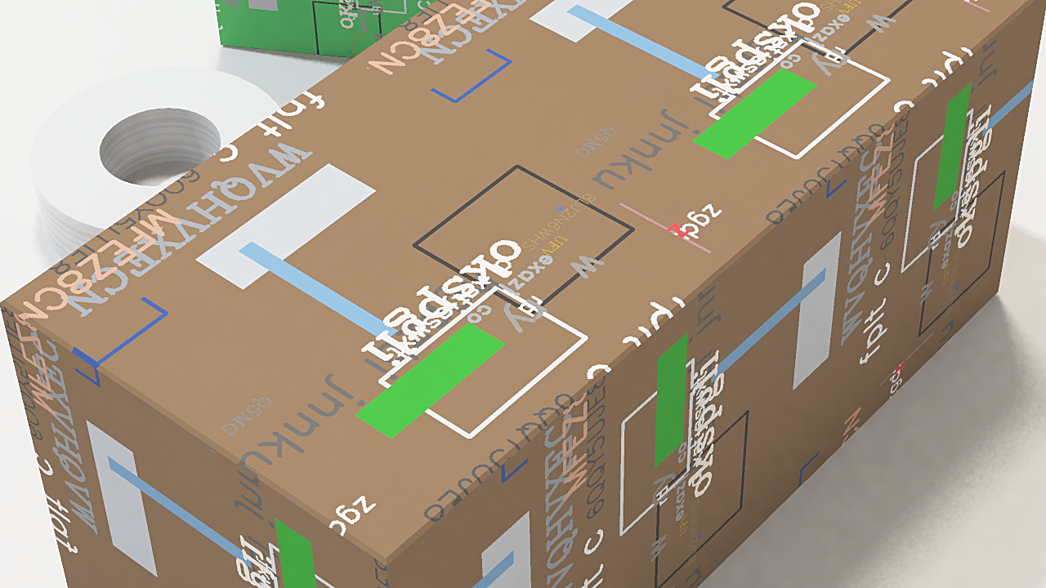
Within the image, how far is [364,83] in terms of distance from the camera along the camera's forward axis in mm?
507

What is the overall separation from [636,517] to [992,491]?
0.352ft

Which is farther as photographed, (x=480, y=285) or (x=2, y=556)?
(x=2, y=556)

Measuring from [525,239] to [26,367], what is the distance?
0.103 metres

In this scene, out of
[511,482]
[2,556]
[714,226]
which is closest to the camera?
[511,482]

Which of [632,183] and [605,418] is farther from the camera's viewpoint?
[632,183]

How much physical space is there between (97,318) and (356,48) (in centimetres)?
22.8

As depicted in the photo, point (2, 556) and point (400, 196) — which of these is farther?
point (2, 556)

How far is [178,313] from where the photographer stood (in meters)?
0.456

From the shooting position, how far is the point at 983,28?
1.695ft

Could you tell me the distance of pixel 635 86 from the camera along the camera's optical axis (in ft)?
1.655

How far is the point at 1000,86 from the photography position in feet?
1.748

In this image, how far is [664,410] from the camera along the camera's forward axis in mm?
471

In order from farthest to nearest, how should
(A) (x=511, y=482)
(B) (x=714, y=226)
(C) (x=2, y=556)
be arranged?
1. (C) (x=2, y=556)
2. (B) (x=714, y=226)
3. (A) (x=511, y=482)

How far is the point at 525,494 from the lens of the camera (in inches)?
17.29

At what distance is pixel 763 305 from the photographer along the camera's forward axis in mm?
485

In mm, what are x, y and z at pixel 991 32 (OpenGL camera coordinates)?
(104, 58, -516)

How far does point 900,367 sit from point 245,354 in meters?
0.186

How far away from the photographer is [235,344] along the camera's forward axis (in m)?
0.449

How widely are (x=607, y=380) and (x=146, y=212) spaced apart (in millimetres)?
104

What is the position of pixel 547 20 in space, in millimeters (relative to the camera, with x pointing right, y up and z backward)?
(5, 61, -522)

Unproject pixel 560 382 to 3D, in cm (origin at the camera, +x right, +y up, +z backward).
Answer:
(0.7, -1.7, -44.0)

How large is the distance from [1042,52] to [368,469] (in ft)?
1.036
